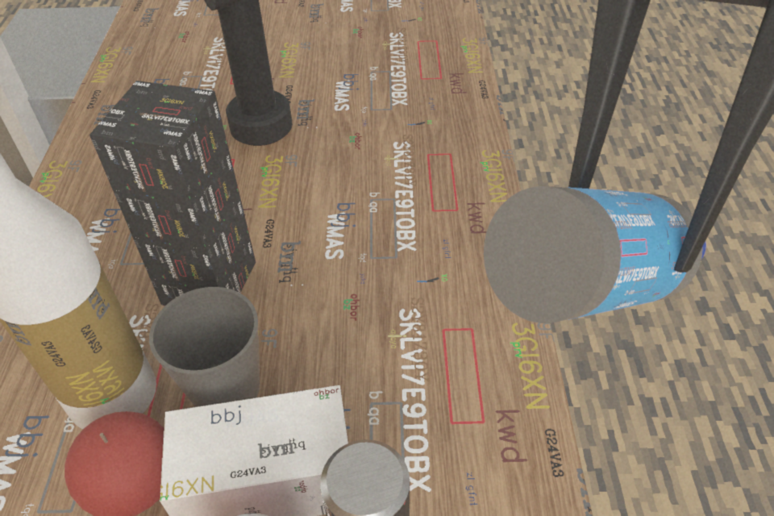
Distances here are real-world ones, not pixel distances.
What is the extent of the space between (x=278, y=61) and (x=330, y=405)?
23.68 inches

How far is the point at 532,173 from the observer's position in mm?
1874

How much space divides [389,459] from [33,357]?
27.6 centimetres

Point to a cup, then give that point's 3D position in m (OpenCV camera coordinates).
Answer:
[209, 343], at (-0.155, 0.074, 0.594)

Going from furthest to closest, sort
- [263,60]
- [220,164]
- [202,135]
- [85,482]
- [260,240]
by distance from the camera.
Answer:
[263,60] → [260,240] → [220,164] → [202,135] → [85,482]

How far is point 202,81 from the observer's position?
0.925 metres

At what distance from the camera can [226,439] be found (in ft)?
1.604

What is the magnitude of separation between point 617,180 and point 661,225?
63.77 inches

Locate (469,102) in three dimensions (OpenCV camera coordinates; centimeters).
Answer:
(10.7, -20.0, 88.0)

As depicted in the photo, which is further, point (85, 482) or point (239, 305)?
point (239, 305)

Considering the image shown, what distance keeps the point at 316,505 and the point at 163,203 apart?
26.5 cm

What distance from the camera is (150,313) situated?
657mm

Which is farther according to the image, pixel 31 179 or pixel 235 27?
pixel 31 179

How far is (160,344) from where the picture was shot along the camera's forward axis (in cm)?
53.8

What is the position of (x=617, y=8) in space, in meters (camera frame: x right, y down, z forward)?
(0.114, -0.123, 0.337)

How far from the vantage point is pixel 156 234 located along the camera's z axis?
581 mm

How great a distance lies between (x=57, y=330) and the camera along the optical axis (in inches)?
18.57

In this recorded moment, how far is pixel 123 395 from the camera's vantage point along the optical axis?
1.814 ft
